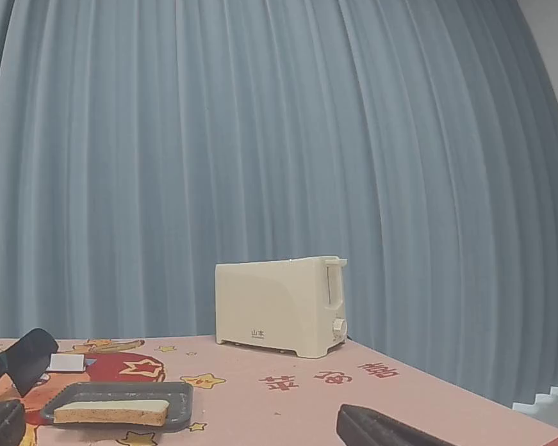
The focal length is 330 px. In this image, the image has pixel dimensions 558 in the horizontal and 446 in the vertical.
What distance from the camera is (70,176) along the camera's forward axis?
3.544 ft

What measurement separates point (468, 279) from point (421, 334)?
360 mm

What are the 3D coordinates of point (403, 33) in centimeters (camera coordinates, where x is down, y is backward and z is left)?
(-97.9, -164.8, -69.2)

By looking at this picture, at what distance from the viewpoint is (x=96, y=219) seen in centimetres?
108.2

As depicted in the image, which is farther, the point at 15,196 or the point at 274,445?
the point at 15,196

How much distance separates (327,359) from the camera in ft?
1.65

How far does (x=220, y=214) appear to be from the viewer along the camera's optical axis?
48.12 inches

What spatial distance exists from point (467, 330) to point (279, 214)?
1074 mm

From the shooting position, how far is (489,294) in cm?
156.8

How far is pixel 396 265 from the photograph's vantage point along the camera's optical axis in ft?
4.69

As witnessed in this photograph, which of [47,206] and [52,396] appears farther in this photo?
[47,206]

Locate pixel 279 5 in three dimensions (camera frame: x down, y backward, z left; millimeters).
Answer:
(-1026, -1451, -49)

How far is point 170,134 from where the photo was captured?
1.22m

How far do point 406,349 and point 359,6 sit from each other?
165.6 centimetres

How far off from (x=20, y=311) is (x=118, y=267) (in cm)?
44.1

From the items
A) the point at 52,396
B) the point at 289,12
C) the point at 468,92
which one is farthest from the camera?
the point at 468,92

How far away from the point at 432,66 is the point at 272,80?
0.91 metres

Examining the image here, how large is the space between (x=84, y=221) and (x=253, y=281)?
80.6 centimetres

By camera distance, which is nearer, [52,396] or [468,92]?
[52,396]

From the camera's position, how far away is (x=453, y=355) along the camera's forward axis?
1471 millimetres

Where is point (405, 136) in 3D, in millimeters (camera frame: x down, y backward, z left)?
(-393, -1534, -591)

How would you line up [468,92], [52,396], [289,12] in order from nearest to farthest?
1. [52,396]
2. [289,12]
3. [468,92]

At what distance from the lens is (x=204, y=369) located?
0.45m
